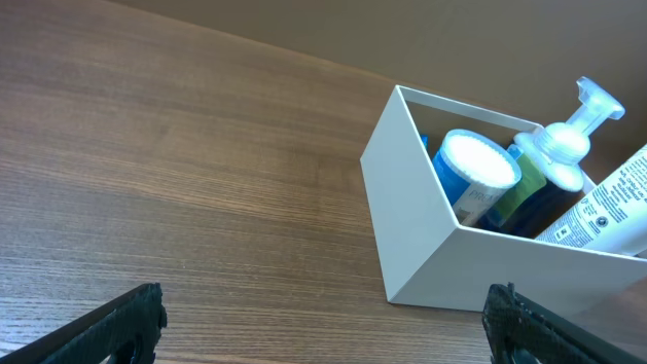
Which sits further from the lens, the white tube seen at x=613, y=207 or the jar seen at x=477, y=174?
The jar is further.
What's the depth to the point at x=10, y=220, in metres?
Close to 0.230 m.
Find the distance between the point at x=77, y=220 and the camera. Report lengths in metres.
0.244 m, roughly.
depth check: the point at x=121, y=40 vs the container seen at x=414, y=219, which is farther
The farther one is the point at x=121, y=40.
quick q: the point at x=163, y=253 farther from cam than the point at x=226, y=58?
No
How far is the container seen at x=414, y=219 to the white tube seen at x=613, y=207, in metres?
~0.142 m
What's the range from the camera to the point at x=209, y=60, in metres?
Maybe 0.470 m.
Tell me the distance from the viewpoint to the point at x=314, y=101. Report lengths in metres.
Somewhere near 0.472 m.
